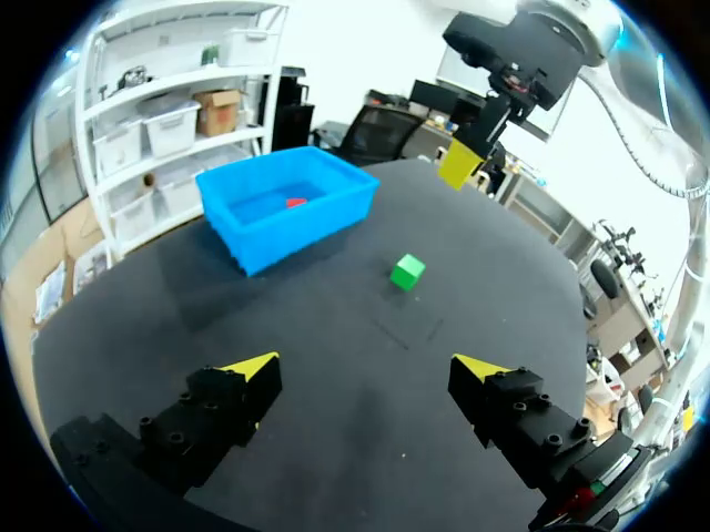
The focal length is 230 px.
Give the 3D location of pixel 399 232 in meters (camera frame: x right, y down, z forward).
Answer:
(0.058, -0.065, 0.387)

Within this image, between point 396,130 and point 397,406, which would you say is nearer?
point 397,406

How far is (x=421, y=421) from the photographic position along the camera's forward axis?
0.18 m

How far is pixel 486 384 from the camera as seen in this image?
7.3 centimetres

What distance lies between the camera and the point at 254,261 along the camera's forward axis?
241 millimetres

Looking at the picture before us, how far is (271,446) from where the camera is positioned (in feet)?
0.46

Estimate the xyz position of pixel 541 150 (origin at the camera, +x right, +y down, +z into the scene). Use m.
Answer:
(2.097, -1.438, 1.907)

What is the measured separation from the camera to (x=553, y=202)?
2.04 metres

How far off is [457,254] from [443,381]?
0.782 feet

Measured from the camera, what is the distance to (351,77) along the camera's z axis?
169.0 centimetres

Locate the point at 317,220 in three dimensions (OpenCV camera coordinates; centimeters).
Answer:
(-6.0, -6.5, 28.8)

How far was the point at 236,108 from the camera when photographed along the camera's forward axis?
0.91 m

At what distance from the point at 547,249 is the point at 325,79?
212.2cm

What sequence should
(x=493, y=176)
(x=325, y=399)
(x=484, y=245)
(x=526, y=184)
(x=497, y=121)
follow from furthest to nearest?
(x=526, y=184) → (x=493, y=176) → (x=484, y=245) → (x=325, y=399) → (x=497, y=121)

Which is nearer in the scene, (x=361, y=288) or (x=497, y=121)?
(x=497, y=121)

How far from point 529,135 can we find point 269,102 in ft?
9.02

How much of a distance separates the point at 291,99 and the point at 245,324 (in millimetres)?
1779

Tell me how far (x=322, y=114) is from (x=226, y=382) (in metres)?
2.35

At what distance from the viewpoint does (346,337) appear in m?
0.23

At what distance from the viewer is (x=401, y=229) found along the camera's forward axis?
394 millimetres

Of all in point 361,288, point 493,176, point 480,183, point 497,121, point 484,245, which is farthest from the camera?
point 493,176

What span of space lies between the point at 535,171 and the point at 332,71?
7.989 ft

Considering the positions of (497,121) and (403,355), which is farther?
(403,355)
